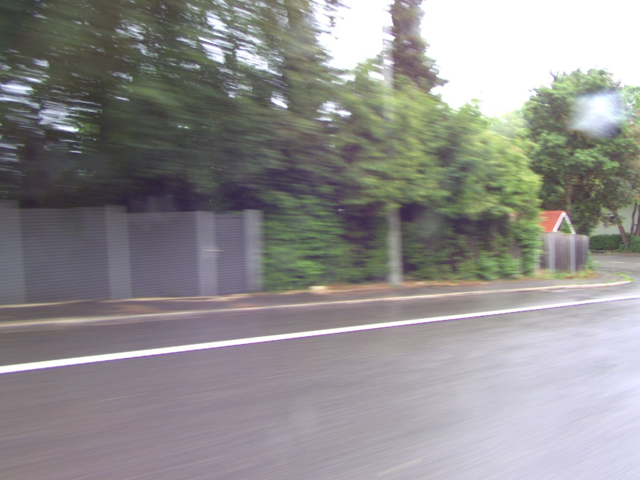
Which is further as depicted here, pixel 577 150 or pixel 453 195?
pixel 577 150

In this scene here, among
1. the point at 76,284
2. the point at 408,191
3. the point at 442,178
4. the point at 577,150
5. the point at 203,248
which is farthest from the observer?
the point at 577,150

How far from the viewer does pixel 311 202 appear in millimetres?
10255

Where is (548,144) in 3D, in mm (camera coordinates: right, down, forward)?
(11763, -4728, 22021)

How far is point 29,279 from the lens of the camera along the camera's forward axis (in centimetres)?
744

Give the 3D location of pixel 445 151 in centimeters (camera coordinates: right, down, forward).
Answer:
(361, -245, 1216)

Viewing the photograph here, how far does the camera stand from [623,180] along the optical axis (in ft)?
74.1

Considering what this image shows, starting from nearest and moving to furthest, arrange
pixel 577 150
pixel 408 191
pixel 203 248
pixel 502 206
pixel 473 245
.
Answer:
pixel 203 248 → pixel 408 191 → pixel 502 206 → pixel 473 245 → pixel 577 150

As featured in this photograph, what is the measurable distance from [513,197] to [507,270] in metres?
2.86

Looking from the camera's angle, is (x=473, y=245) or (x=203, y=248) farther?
(x=473, y=245)

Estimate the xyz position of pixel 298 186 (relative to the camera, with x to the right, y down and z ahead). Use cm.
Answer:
(-51, -124, 1004)

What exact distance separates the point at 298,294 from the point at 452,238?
20.6ft

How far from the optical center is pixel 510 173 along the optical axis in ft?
46.4

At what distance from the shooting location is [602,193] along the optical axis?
74.6 ft

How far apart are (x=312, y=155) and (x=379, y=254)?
338 centimetres

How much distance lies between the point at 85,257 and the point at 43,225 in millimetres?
910

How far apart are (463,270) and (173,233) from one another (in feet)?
31.8

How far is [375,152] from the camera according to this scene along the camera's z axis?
10146mm

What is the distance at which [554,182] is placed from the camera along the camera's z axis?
96.3 ft

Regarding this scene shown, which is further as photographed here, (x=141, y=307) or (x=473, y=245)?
(x=473, y=245)

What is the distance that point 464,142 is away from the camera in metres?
13.1

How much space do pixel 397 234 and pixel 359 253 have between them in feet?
4.75

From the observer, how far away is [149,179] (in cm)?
1071
